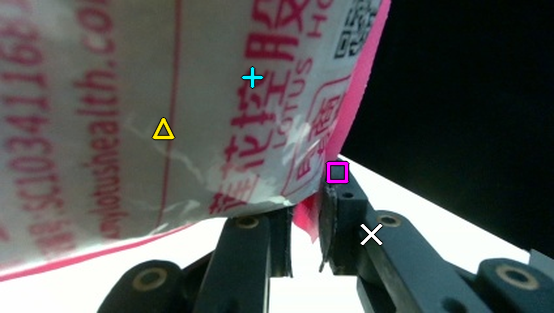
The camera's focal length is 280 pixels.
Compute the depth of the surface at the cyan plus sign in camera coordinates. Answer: Depth: 4.9 centimeters.
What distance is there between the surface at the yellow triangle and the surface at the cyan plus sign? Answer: roughly 1.7 centimeters
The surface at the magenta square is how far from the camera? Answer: 9.1 centimeters.
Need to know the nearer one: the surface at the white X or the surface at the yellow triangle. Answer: Going with the surface at the yellow triangle.
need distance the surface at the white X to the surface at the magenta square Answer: 2.7 centimeters
